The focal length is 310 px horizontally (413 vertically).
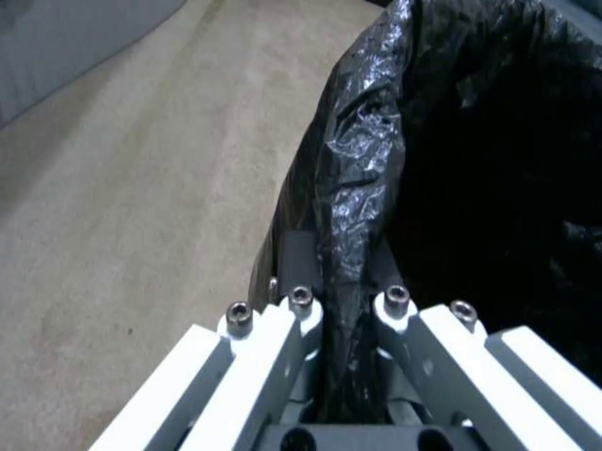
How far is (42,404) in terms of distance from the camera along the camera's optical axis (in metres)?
0.380

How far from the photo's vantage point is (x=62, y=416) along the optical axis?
1.240 ft

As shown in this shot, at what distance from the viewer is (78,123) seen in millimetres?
656

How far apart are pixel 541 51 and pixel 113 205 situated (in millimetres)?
628

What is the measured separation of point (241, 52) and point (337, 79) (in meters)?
0.997

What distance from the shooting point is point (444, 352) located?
0.217ft

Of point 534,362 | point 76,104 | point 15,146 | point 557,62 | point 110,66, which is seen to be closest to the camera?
point 534,362

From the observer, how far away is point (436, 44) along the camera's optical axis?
0.146m

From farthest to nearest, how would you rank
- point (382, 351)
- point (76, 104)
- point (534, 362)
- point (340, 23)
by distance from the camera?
point (340, 23), point (76, 104), point (382, 351), point (534, 362)

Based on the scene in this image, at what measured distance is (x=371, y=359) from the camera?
87 millimetres

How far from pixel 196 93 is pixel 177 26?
310 mm

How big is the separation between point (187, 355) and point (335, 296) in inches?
1.64

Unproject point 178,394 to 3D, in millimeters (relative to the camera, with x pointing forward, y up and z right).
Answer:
(61, -26, -25)

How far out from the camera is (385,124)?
0.112m

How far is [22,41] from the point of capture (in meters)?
0.584

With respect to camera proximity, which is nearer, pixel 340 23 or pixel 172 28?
pixel 172 28

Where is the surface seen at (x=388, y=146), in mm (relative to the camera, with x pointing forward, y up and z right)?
(108, 21, 30)

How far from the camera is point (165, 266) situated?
528 mm

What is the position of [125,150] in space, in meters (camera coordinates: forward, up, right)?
(0.649, 0.118, -0.376)

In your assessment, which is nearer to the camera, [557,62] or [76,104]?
[557,62]

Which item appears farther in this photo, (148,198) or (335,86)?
(148,198)

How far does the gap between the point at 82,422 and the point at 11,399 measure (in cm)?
8.7

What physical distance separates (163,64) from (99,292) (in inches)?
22.87
